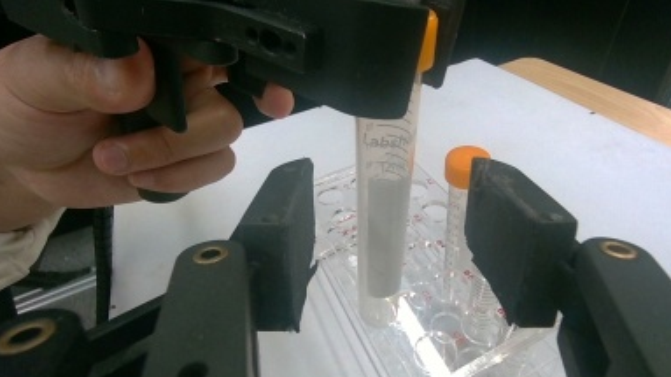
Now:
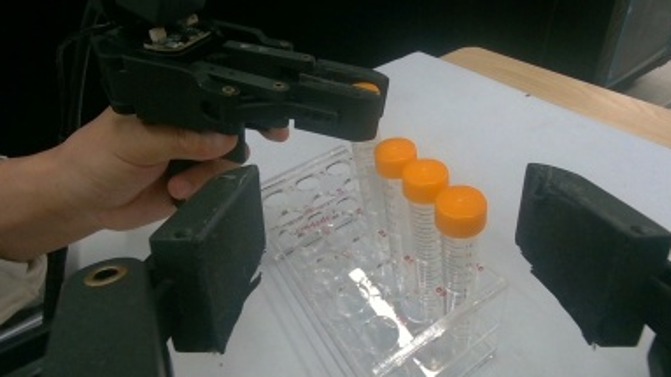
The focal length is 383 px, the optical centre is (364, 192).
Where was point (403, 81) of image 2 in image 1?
[459, 88]
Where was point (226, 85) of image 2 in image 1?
moved
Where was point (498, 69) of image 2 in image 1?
[560, 82]
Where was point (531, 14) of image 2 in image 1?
[593, 28]
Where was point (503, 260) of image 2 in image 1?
hidden
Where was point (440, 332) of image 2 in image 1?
[498, 359]
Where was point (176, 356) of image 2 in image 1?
hidden
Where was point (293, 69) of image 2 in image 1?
moved
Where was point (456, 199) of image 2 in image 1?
hidden
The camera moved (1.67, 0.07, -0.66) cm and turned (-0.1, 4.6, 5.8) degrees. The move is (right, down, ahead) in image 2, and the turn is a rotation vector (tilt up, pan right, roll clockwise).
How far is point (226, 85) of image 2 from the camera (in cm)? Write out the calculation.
In image 1: it moved, so can't triangulate
Estimated depth ≈ 16.4 cm
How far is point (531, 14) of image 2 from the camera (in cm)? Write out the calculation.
In image 1: (593, 28)
Lens distortion: small
Without the rotation = (593, 28) rotated by (0.1, -4.6, -5.8) degrees = (537, 14)
Disparity in x = 537 - 531 = 6 px, too small to triangulate
Estimated depth ≈ 126.0 cm
